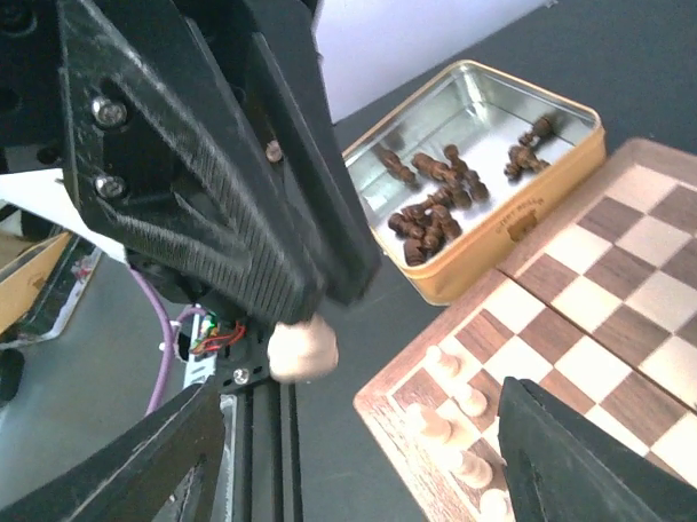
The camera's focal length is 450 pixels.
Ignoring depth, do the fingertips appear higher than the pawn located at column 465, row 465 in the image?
Yes.

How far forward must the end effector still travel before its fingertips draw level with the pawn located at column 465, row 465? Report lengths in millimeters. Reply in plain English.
Along the gripper's pointing direction, the pawn located at column 465, row 465 lies ahead of the fingertips by 100 millimeters.

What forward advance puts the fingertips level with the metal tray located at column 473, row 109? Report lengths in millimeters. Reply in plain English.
The remaining forward travel before the fingers are even with the metal tray located at column 473, row 109 is 419 millimeters.

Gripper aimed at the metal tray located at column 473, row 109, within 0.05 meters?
No

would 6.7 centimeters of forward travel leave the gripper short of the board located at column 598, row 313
Yes

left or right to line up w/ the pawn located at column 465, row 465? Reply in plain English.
In this image, the pawn located at column 465, row 465 sits on the gripper's right.

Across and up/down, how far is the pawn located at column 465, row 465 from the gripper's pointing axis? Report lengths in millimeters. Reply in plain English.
The sideways and vertical offset from the gripper's axis to the pawn located at column 465, row 465 is 61 millimeters right and 145 millimeters down.

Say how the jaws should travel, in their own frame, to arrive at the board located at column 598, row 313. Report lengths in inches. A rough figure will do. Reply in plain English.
In the gripper frame, the offset from the fingertips to the board located at column 598, row 313 is 6 inches right, 3 inches down and 6 inches forward.

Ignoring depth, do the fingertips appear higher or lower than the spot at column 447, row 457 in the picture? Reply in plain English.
The fingertips are higher in the picture.

